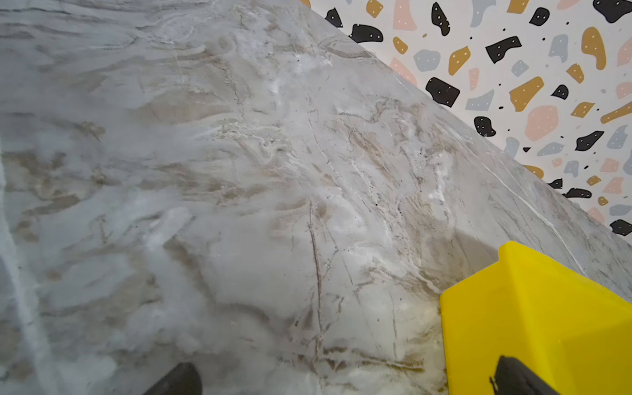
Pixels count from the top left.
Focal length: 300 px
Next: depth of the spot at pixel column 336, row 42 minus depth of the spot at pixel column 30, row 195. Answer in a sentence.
The depth of the spot at pixel column 336, row 42 minus the depth of the spot at pixel column 30, row 195 comes out to 8.6 inches.
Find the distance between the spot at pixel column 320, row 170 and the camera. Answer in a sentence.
From where the picture was taken, the spot at pixel column 320, row 170 is about 9.7 inches away.
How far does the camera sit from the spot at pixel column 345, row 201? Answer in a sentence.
The spot at pixel column 345, row 201 appears at a camera distance of 9.5 inches.
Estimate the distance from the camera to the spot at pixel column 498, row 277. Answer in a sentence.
Measured from the camera, the spot at pixel column 498, row 277 is 6.9 inches away.
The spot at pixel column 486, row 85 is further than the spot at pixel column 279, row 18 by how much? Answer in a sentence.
The spot at pixel column 486, row 85 is more remote from the camera than the spot at pixel column 279, row 18 by 3.7 inches.
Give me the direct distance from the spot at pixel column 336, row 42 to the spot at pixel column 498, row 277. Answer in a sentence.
The spot at pixel column 336, row 42 and the spot at pixel column 498, row 277 are 12.3 inches apart.
